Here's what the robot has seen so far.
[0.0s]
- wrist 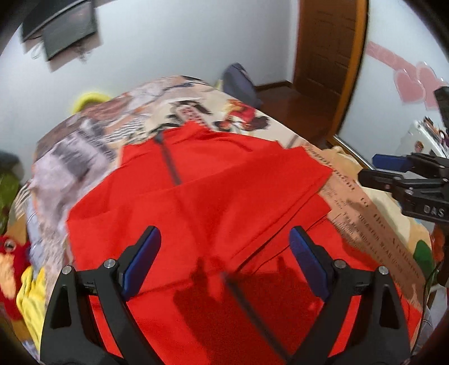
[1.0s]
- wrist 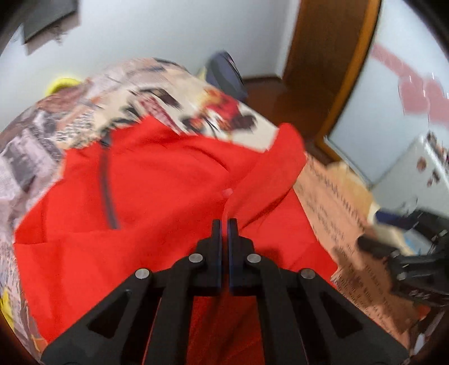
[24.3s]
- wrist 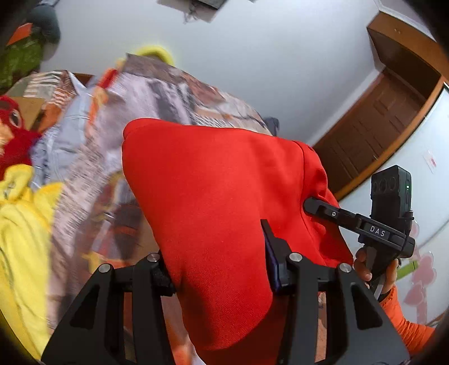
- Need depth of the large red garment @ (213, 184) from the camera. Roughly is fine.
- 10 cm
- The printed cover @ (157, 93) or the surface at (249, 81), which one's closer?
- the printed cover @ (157, 93)
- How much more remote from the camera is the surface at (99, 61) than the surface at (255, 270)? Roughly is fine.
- 67 cm
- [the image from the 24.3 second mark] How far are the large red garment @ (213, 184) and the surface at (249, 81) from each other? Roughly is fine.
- 145 cm
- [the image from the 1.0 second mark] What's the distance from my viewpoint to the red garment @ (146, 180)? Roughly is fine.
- 18 cm
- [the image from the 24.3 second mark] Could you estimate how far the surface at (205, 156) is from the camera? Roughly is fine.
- 11 cm
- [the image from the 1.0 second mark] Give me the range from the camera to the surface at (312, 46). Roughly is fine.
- 111 cm
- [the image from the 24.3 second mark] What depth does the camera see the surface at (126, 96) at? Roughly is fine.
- 30 cm
